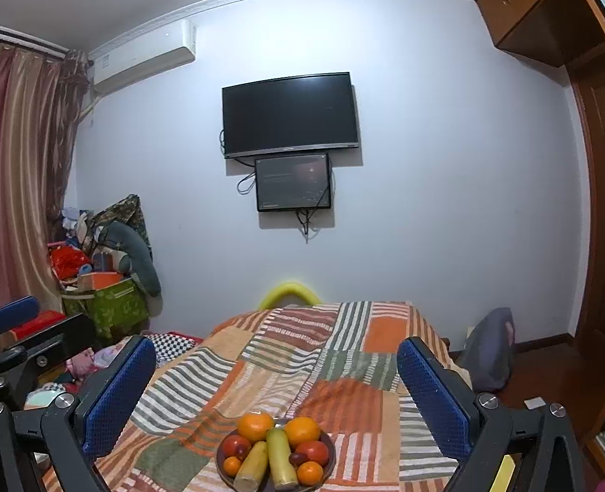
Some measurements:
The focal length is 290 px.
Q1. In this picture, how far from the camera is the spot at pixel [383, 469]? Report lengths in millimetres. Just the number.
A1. 335

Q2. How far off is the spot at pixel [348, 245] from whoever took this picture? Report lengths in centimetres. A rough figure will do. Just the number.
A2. 153

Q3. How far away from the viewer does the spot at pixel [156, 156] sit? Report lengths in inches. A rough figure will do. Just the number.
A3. 63

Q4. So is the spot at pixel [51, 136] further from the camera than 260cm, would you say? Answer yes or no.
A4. no

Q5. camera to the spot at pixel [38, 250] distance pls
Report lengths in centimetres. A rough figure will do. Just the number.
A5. 122

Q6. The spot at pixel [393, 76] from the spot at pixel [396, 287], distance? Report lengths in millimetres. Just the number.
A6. 1185

